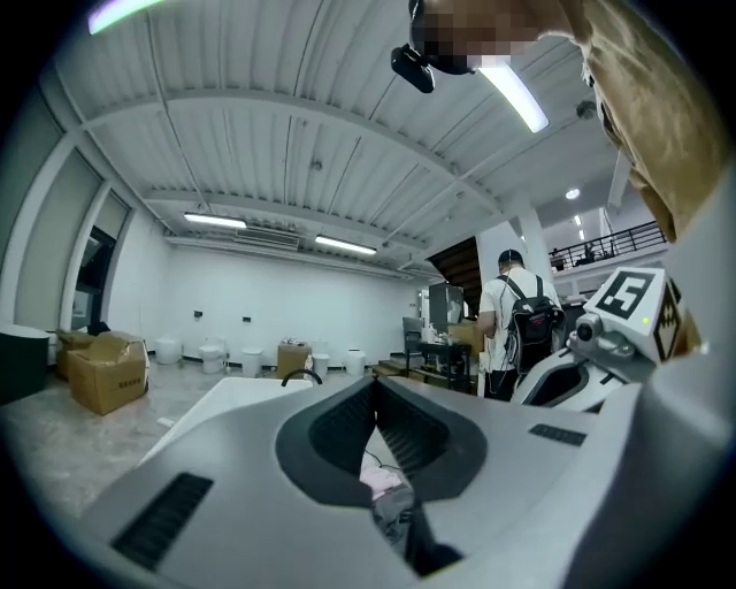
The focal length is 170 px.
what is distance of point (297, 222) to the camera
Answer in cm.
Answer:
About 290.7 cm from the camera.
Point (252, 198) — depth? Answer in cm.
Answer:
Maybe 217.5 cm.
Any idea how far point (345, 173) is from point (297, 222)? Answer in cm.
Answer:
Around 147.0 cm, point to point.
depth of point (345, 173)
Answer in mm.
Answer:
About 1878 mm from the camera.
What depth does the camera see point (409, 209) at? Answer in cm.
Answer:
Point (409, 209) sits about 252.8 cm away.
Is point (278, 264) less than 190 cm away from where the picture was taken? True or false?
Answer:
False.
